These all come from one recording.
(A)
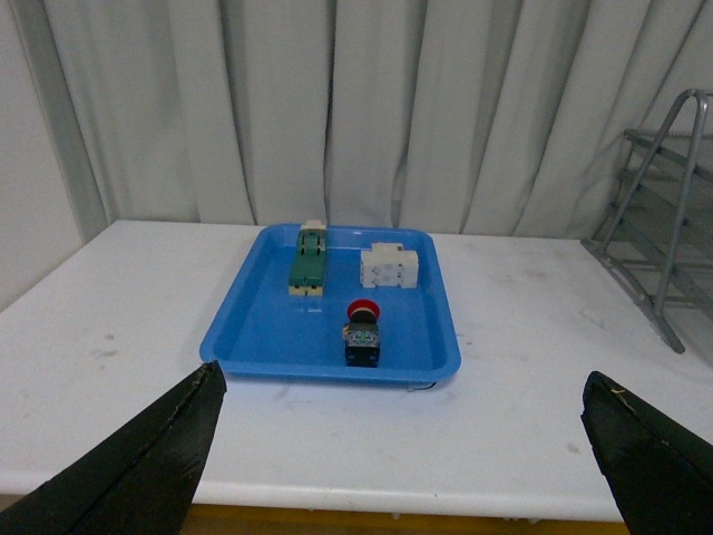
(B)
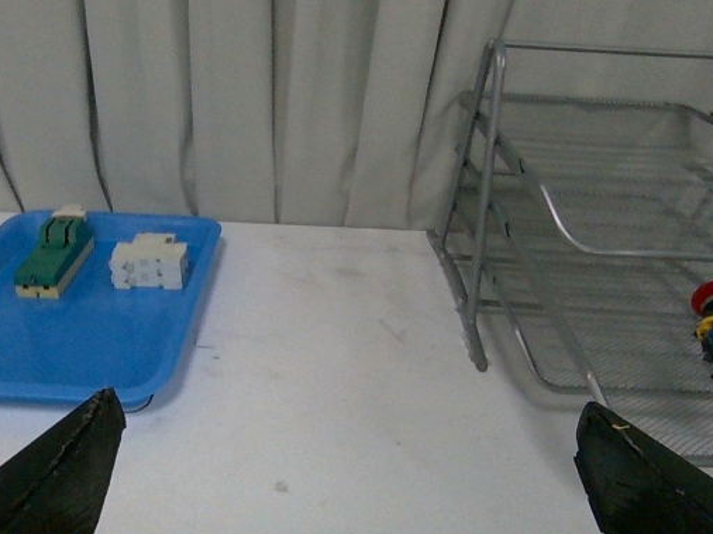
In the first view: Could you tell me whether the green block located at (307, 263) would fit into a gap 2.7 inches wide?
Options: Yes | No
Yes
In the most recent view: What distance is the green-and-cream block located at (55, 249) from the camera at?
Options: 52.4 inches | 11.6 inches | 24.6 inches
24.6 inches
